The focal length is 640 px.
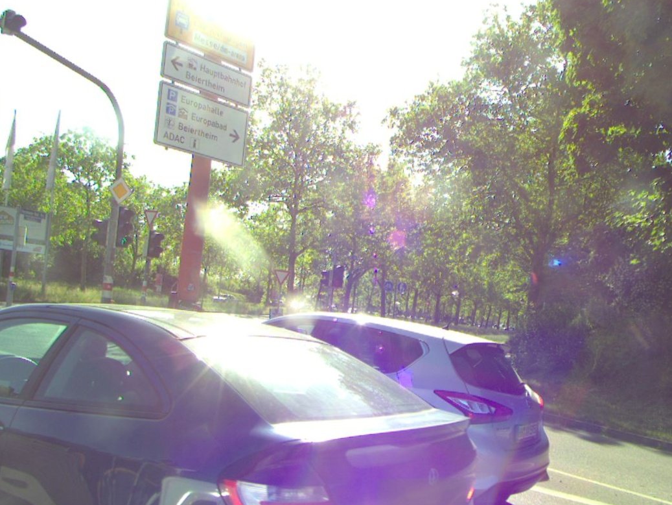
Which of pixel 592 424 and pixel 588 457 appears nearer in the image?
pixel 588 457

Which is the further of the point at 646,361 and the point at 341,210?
the point at 341,210

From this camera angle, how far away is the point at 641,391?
13.7m

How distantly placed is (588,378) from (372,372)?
13687mm

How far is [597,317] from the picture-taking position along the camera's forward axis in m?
16.0

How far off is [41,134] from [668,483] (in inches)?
1626

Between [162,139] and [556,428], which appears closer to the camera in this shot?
[556,428]

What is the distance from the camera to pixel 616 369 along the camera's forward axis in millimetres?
14326

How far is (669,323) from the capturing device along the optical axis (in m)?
14.5

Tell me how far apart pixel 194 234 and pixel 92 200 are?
599 inches

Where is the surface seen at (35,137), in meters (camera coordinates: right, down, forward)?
(-18.09, -6.53, 40.75)

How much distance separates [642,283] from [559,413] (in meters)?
13.1

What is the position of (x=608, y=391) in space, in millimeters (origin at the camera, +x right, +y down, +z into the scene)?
(6188, 3025, 13928)

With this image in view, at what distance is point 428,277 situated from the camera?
30.4 m

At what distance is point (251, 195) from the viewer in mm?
37751

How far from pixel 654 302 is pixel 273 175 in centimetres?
2336

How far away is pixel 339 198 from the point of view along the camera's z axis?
35.9m

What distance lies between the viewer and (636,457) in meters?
9.10

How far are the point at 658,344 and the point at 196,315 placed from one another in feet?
46.2

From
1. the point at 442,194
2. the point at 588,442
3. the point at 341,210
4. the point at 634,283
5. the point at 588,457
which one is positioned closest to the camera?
the point at 588,457

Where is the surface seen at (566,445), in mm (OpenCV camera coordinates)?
(1967, 1574, 5220)

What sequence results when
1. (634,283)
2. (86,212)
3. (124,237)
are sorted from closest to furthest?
(124,237) < (634,283) < (86,212)

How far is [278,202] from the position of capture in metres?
39.0
